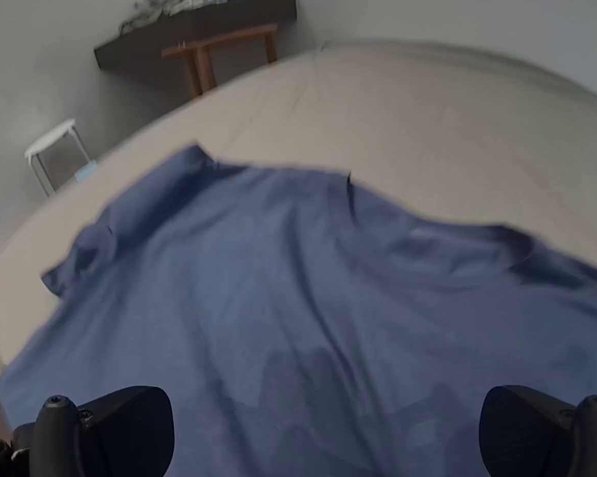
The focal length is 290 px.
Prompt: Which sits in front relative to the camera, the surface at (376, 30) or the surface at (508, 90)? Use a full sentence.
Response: Of the surface at (376, 30) and the surface at (508, 90), the shallower in depth is the surface at (508, 90).

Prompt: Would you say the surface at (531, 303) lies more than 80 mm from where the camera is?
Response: Yes.

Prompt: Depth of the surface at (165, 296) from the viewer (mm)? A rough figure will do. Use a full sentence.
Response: The z-distance from the camera to the surface at (165, 296) is 218 mm.

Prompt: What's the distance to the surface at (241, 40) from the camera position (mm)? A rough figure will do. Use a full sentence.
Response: The surface at (241, 40) lies at roughly 813 mm from the camera.

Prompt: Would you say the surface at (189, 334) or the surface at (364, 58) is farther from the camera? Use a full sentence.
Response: Given the surface at (189, 334) and the surface at (364, 58), the farther one from the lens is the surface at (364, 58).

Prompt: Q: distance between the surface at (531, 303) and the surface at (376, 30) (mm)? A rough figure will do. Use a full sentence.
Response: The surface at (531, 303) and the surface at (376, 30) are 1319 mm apart.

